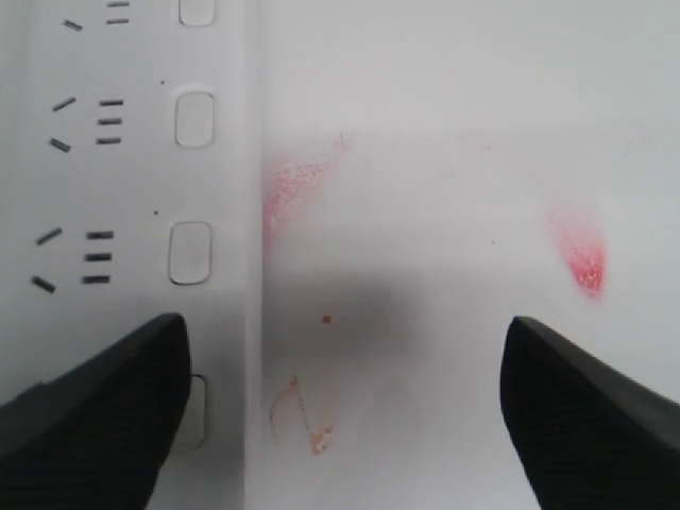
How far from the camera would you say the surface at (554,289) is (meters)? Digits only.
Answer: 0.172
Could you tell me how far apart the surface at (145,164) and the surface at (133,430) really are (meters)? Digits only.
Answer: 0.083
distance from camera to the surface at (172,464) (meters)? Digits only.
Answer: 0.130
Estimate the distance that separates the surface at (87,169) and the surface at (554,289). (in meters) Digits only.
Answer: 0.149
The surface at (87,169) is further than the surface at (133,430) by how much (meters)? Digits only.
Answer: 0.059
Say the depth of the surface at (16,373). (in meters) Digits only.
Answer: 0.137
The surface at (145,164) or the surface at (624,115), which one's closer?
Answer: surface at (145,164)
